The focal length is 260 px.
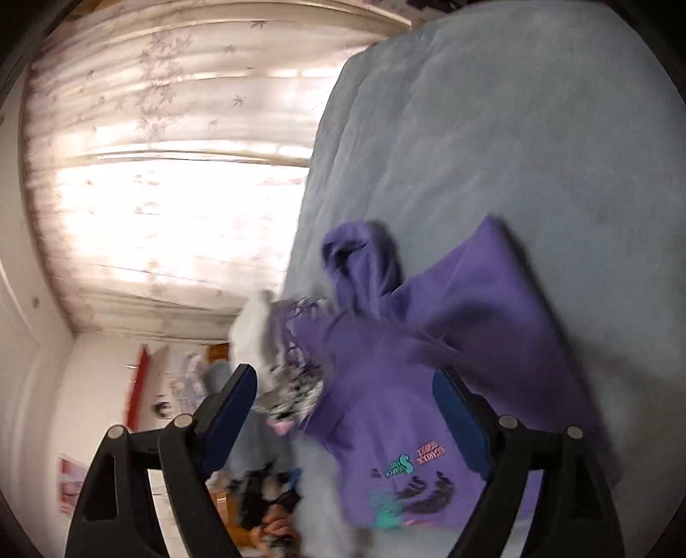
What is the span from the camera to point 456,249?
24.4 cm

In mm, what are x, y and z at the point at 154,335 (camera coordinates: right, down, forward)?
(-1520, 316, 1701)

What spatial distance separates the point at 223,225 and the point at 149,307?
896 mm

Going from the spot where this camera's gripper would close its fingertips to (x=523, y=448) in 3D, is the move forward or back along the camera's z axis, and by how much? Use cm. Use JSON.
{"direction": "back", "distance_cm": 7.4}

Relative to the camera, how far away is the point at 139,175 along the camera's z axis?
95.7 centimetres

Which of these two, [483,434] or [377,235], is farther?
[377,235]

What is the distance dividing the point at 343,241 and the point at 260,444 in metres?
1.058

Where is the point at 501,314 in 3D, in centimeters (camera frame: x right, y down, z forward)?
(12.5, 1.5, 18.3)

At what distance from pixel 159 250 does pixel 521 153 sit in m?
1.696

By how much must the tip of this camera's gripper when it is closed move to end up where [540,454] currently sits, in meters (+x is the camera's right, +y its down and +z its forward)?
(0.061, 0.013, -0.076)

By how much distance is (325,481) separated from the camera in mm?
590

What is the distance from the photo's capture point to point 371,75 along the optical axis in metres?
0.498

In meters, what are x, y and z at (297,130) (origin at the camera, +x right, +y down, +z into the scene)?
(-0.219, -0.780, 1.053)

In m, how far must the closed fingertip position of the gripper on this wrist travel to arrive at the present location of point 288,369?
0.472

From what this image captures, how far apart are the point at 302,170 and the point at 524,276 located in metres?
1.271

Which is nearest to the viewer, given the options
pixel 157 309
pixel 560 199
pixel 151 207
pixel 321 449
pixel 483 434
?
pixel 483 434

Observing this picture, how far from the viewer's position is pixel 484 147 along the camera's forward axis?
0.693ft

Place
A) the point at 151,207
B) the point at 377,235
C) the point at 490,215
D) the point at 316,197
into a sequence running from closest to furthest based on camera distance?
1. the point at 490,215
2. the point at 377,235
3. the point at 316,197
4. the point at 151,207

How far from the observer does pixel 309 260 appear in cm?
90.9

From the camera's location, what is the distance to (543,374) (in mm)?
141

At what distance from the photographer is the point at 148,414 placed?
1.365 meters

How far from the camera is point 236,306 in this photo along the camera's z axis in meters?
1.674

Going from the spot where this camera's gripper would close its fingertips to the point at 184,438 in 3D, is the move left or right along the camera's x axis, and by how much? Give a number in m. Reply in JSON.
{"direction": "left", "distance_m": 0.050}

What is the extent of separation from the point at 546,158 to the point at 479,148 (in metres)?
0.089

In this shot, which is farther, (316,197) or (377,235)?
(316,197)

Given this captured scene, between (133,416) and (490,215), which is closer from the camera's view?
(490,215)

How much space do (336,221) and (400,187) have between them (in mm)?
312
